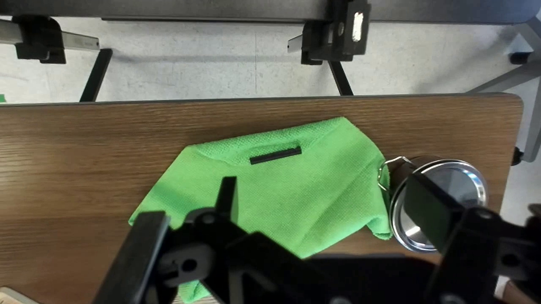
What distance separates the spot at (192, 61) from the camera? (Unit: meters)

Roughly 0.927 metres from the viewpoint.

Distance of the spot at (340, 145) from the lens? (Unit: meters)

That's 0.296 metres.

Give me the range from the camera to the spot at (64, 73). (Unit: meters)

Roughly 0.915 metres from the viewpoint.

